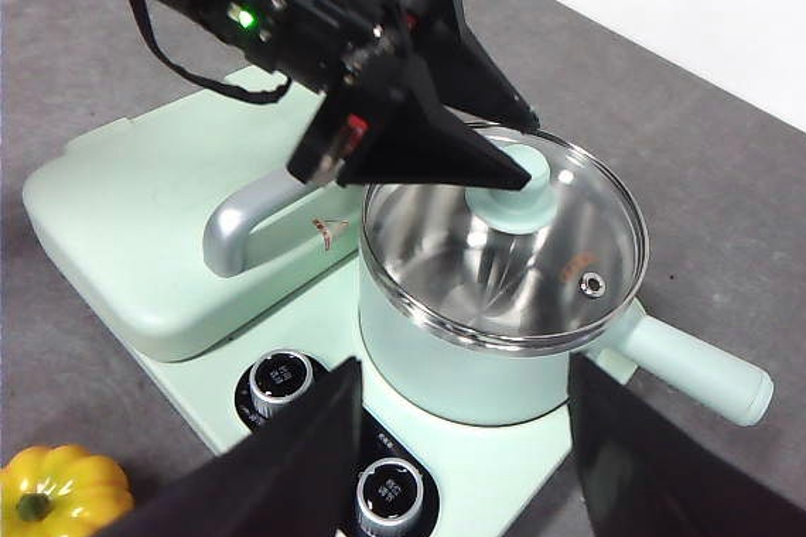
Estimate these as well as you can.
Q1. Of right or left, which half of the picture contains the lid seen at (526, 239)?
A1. right

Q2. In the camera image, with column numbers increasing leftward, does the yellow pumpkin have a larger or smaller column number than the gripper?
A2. larger

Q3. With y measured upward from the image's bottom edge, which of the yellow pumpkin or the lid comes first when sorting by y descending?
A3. the lid

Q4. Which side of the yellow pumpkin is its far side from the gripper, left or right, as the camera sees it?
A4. left

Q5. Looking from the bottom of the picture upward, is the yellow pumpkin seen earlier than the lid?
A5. yes

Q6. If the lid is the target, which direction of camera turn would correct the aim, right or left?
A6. right

